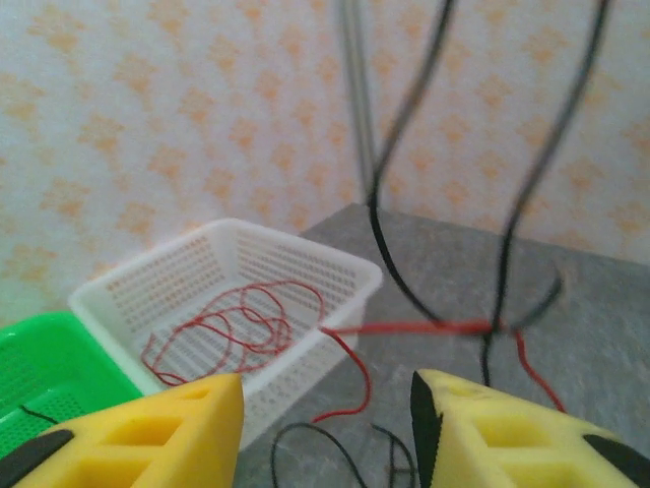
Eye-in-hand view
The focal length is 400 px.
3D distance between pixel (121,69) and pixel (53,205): 19.7 centimeters
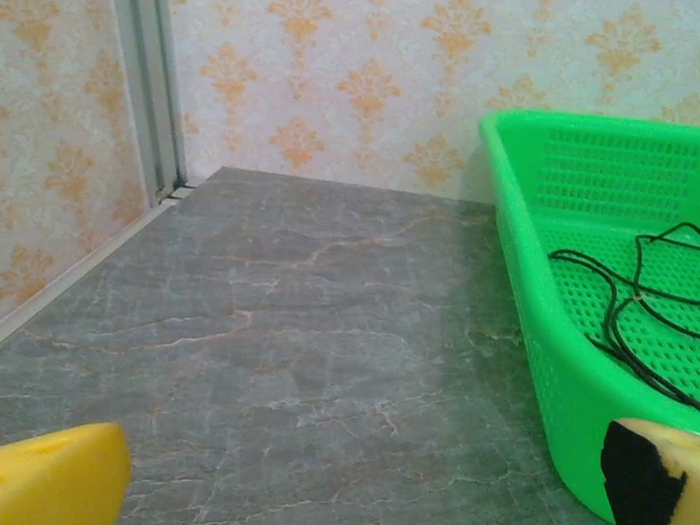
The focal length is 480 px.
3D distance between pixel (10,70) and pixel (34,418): 25.4 centimeters
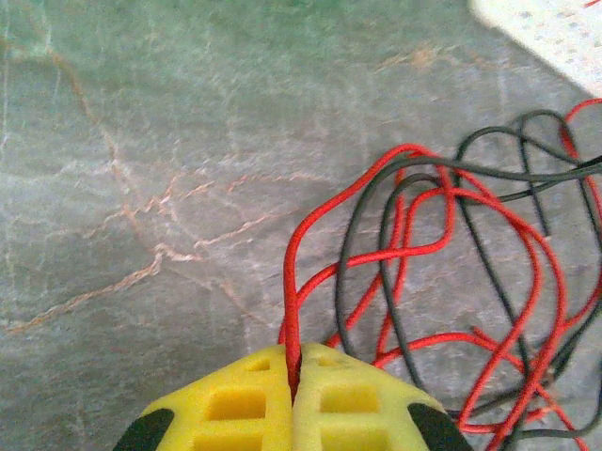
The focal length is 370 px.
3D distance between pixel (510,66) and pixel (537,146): 4.9 centimeters
